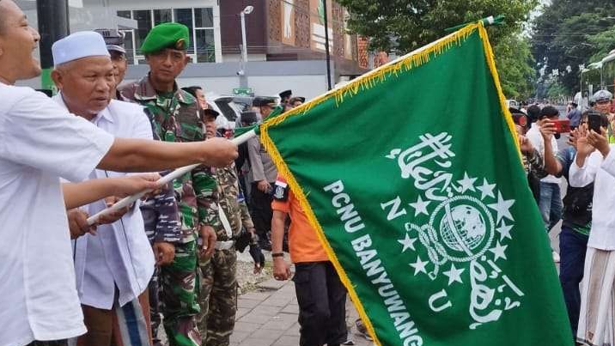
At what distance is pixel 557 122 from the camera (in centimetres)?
707

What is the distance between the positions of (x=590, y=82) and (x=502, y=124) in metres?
43.0

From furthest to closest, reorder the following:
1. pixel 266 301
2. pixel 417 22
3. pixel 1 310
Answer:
1. pixel 417 22
2. pixel 266 301
3. pixel 1 310

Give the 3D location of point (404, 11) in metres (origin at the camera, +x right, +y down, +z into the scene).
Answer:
(3.05, -5.02, 30.34)

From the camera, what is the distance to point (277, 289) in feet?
33.6

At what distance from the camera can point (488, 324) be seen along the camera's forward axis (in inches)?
132

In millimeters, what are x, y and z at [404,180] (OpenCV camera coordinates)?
(334, 26, 3318)

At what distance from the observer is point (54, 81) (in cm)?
391

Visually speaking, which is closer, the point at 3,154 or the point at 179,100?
the point at 3,154

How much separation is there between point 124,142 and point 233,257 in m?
2.98

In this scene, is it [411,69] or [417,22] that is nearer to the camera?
[411,69]

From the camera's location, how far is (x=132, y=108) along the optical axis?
14.2 ft

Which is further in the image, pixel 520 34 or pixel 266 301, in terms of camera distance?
pixel 520 34

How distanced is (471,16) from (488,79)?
25.8m

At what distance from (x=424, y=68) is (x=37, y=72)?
1.27 m

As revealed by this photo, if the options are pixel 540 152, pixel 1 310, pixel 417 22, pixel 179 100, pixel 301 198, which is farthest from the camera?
pixel 417 22

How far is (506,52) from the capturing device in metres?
34.7

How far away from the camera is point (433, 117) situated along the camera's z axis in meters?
3.37

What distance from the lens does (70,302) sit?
113 inches

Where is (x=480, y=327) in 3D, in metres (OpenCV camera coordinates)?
(0.61, 0.54, 3.35)

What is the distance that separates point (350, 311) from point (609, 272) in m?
3.34

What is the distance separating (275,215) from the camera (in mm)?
6803

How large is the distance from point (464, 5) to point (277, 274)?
24.2 m
